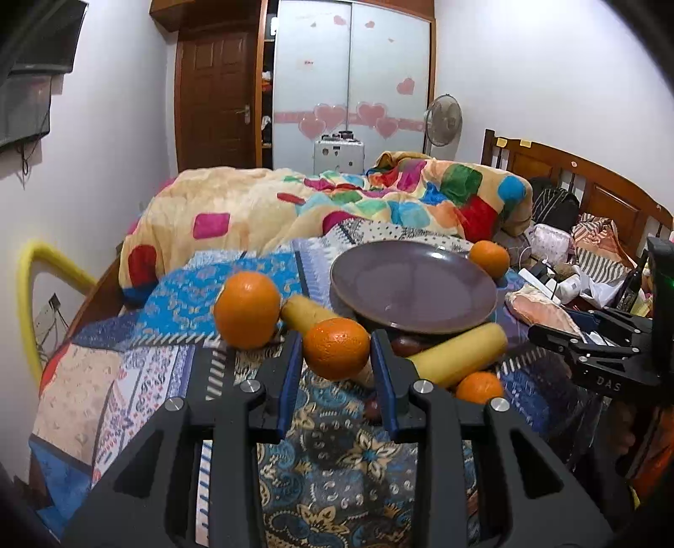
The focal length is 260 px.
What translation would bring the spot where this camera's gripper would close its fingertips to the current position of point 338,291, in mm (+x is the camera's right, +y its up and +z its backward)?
(0, 15, -126)

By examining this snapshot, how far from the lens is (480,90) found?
4.436 feet

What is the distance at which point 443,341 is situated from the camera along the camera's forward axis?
0.209 meters

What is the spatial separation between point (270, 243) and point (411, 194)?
615 mm

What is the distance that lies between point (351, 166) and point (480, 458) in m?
1.861

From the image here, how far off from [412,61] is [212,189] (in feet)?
7.167

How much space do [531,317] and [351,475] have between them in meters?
0.190

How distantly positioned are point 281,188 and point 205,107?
7.105 ft

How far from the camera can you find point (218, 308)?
190mm

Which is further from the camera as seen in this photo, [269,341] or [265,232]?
[265,232]

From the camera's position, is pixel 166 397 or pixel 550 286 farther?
pixel 550 286

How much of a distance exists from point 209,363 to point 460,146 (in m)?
2.186

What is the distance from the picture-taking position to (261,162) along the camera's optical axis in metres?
1.876

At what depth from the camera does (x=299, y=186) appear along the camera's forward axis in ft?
2.754

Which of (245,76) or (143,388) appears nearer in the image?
(143,388)

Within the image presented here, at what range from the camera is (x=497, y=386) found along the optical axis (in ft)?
0.463

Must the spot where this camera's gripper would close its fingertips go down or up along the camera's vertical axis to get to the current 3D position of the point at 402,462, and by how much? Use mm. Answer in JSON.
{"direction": "down", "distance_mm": 83}

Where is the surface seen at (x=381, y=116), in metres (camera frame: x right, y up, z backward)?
(0.374, 1.334, -1.922)

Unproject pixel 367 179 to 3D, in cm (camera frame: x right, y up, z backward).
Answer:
(13.3, 42.2, -112.8)

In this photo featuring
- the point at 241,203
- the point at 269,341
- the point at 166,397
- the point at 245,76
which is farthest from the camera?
the point at 245,76

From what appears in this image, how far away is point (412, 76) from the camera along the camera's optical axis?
1.760 meters

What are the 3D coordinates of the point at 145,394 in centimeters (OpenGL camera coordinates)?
(-15.9, -10.2, -15.2)

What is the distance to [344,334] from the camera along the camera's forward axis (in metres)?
0.113

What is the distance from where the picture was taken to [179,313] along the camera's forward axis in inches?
9.84

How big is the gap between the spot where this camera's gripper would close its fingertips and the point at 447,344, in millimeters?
99

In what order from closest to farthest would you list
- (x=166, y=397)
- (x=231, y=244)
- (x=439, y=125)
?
(x=166, y=397) < (x=231, y=244) < (x=439, y=125)

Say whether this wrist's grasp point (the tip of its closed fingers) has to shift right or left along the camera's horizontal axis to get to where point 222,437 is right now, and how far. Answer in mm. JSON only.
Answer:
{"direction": "left", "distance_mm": 29}
